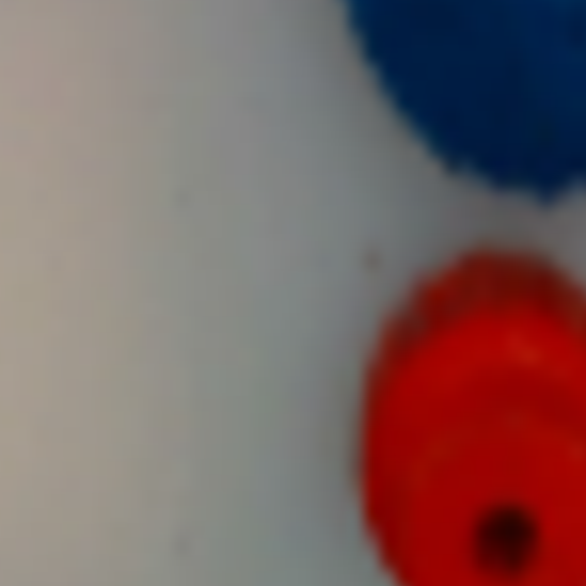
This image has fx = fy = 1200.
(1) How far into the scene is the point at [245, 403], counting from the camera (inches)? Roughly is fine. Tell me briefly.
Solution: Roughly 13 in from the viewpoint.
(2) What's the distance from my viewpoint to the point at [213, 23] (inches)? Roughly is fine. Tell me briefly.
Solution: Estimated at 12 in.
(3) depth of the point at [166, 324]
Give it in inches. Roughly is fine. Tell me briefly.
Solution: Roughly 13 in from the viewpoint.
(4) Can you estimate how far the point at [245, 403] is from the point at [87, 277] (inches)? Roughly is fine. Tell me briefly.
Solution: roughly 2 in
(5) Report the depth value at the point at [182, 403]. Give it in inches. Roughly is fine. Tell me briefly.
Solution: Roughly 13 in.
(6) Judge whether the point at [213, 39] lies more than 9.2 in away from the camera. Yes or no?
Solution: yes
